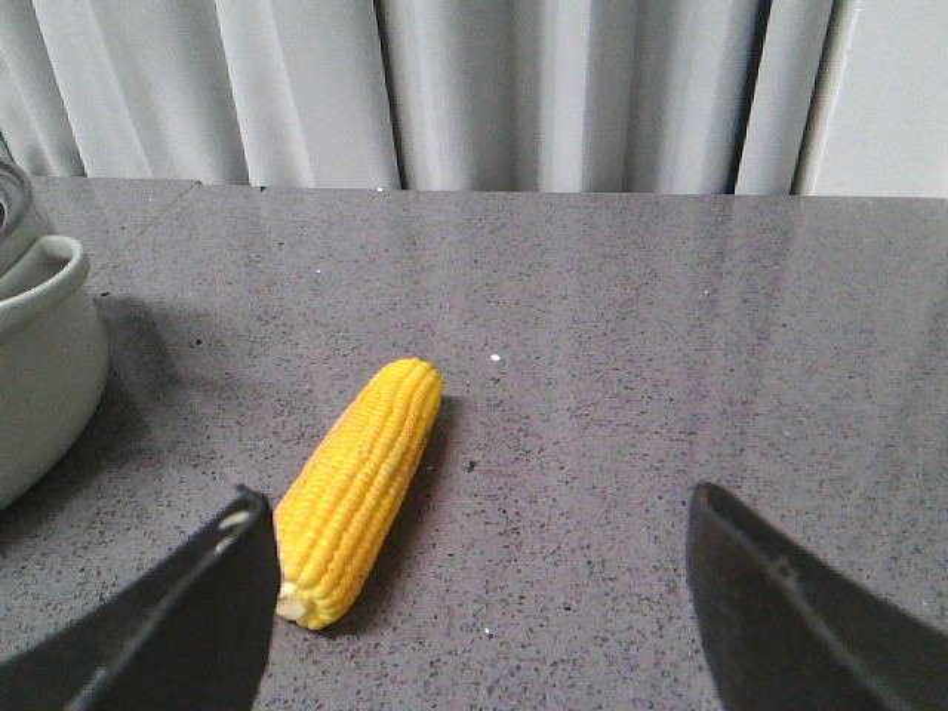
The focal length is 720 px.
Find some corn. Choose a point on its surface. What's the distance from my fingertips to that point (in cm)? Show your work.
Where the fingertips would meet: pixel (484, 537), depth ≈ 11.7 cm
Corn: pixel (334, 517), depth ≈ 31.2 cm
Forward = object depth - fingertip depth = 31.2 - 11.7 = 19.5 cm
Right of the fingertips ≈ -6.3 cm
Down from the fingertips ≈ 4.5 cm
Total distance = √(forward² + right² + down²) = √(19.5² + (-6.3)² + 4.5²) = 21.0 cm
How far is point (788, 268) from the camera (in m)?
0.54
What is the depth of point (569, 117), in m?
0.64
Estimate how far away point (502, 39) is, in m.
0.63
